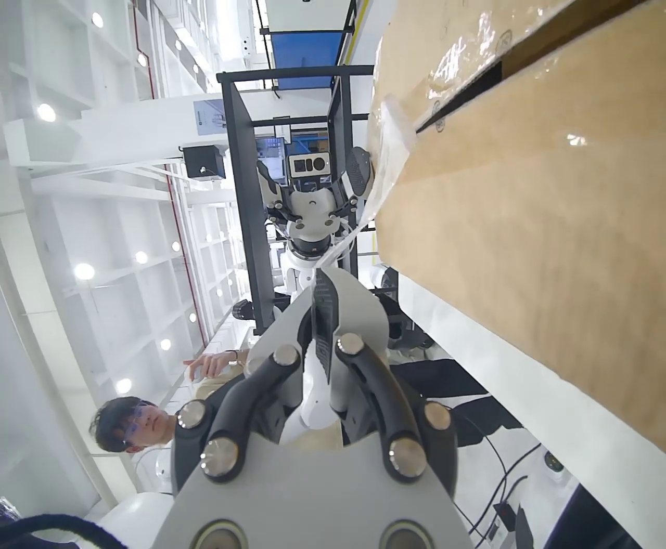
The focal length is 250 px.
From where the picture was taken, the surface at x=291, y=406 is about 8.3 cm away.
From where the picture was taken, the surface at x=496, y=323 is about 12.6 cm away.
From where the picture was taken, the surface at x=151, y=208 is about 440.8 cm away.
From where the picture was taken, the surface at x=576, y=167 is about 7.6 cm away.
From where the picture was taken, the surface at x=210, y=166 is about 336.0 cm away.
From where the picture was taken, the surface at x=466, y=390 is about 99.9 cm away.
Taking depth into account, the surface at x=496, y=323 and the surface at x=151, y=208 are 547.1 cm apart.
